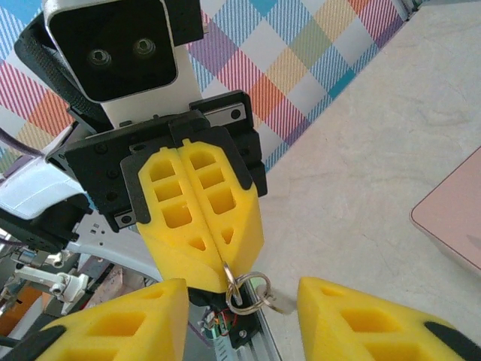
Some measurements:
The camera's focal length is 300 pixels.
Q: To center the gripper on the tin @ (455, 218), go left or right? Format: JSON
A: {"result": "right"}
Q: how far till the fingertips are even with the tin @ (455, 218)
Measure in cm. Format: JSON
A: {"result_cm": 19.4}
